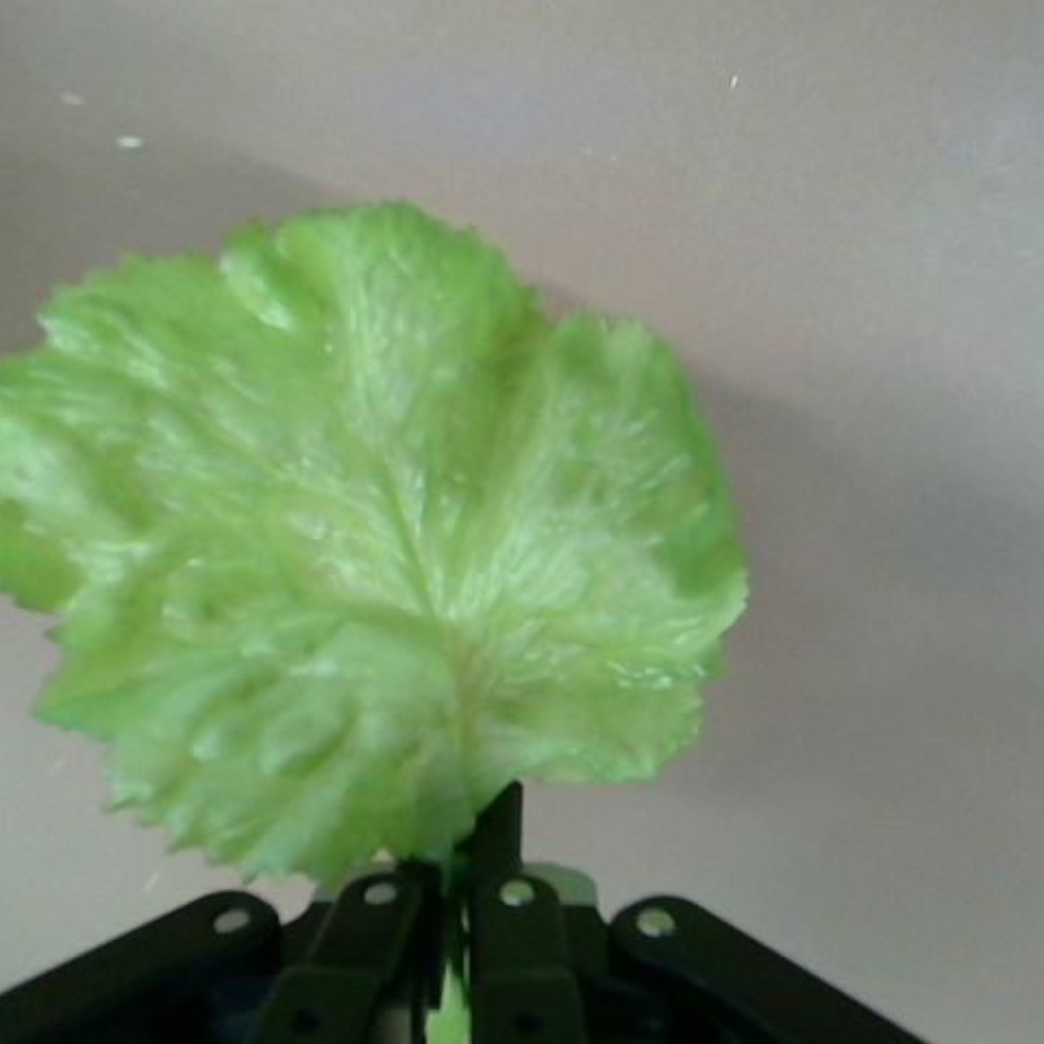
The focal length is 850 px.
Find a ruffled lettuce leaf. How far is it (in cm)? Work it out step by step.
Location: (362, 533)
Opposite edges: (62, 653), (688, 390)
Span in pixels = sqrt((688 - 62)^2 + (653 - 390)^2) = 679 px
Real span ≈ 12.4 cm
Distance from the camera = focal length * real span / span in pixels = 850 * 12.4 / 679 = 15.5 cm
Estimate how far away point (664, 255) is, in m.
0.241
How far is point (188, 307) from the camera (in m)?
0.150
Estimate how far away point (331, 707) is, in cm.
14.9
